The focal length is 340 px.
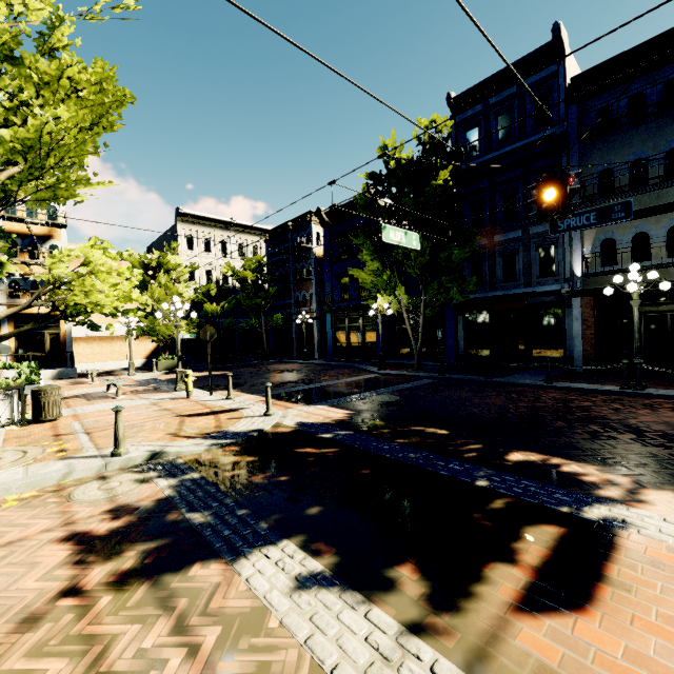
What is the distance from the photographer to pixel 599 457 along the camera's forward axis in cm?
537

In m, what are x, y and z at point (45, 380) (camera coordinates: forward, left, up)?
(18.84, 16.28, -2.44)

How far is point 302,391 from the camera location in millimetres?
12688

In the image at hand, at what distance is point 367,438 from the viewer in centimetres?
677

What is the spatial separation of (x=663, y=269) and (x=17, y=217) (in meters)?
32.1

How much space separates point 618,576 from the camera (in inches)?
112

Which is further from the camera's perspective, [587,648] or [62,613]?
[62,613]

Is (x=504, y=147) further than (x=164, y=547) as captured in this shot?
Yes

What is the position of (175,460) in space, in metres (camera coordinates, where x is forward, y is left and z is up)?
(5.97, 2.87, -2.19)

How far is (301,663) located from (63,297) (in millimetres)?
6793

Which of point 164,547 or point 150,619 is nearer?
point 150,619

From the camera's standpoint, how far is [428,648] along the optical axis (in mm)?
2270

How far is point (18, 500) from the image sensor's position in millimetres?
4699

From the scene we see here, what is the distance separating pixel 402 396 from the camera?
1095 cm

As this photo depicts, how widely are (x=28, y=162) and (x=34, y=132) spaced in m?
0.53

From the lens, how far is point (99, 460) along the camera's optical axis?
18.7ft

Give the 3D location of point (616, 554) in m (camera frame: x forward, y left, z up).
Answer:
(3.11, -2.58, -2.01)

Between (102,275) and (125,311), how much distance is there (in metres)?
0.86

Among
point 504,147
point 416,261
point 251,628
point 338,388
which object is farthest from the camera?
point 504,147

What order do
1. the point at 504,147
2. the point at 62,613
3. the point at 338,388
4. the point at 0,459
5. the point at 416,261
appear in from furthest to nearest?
the point at 504,147, the point at 416,261, the point at 338,388, the point at 0,459, the point at 62,613

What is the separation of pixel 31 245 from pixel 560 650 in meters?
29.2

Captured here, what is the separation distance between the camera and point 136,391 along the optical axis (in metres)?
13.7

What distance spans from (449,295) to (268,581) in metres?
14.7
